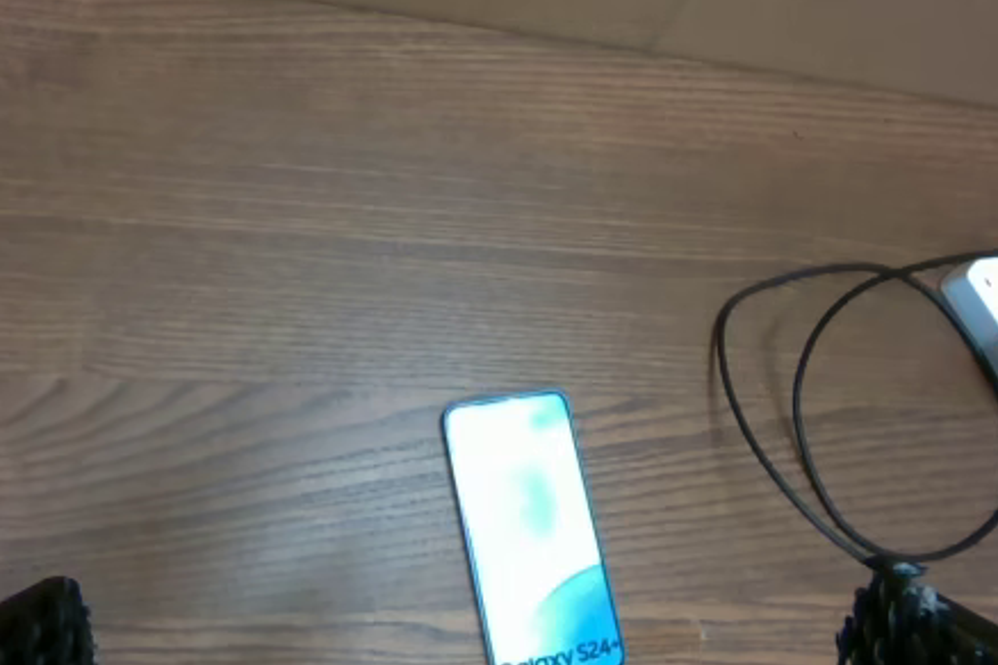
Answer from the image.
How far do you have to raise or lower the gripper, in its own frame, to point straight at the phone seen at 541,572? Down 210 millimeters.
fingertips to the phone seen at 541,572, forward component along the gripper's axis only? About 239 millimeters.
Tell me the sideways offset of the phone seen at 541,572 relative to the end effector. Right 50 millimeters.
